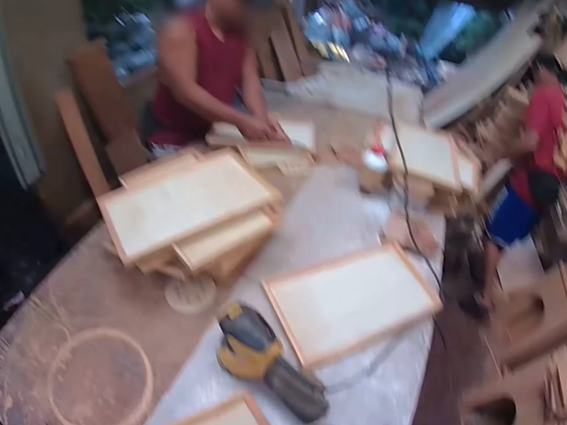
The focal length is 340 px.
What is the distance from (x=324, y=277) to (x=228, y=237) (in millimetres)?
258

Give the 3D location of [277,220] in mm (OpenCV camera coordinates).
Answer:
(-14, 20, 851)

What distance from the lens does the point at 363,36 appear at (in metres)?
6.75

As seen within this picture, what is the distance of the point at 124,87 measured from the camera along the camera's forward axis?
1694 millimetres

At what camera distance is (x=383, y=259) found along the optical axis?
0.87m

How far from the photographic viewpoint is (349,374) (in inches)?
25.05

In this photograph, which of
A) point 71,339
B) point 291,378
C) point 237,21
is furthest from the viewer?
point 237,21

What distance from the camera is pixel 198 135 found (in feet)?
4.04

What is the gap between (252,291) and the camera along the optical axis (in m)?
0.76

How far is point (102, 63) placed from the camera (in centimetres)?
153.9

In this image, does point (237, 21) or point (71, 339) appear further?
point (237, 21)

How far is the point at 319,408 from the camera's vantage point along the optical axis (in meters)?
0.53

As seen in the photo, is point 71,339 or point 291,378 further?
point 71,339

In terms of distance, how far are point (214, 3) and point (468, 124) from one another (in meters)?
2.51

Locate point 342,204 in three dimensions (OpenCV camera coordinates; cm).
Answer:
(18.3, -2.6, 104.1)

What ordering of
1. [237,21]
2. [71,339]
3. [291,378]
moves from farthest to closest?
[237,21] > [71,339] > [291,378]

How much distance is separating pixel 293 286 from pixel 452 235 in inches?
53.12

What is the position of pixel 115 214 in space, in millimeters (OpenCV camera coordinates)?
(-383, -3, 706)

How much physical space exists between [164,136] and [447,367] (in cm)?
167.3

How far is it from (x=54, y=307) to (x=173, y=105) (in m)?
0.87

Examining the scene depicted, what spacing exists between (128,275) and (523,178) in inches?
68.88

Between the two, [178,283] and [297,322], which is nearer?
[297,322]

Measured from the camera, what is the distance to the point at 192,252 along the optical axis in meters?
0.69
